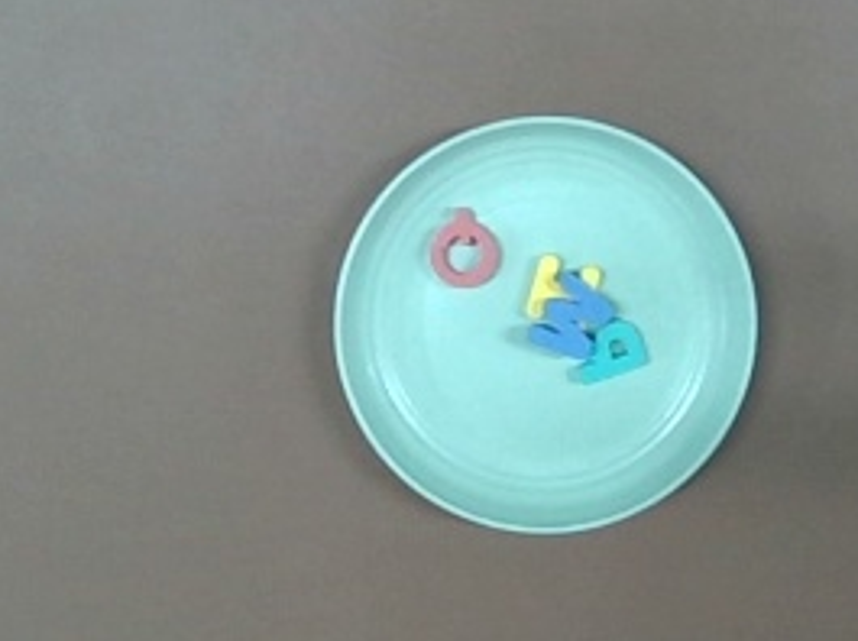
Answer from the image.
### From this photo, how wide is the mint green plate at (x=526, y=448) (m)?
0.199 m

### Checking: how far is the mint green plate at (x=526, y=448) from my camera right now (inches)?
24.4 in

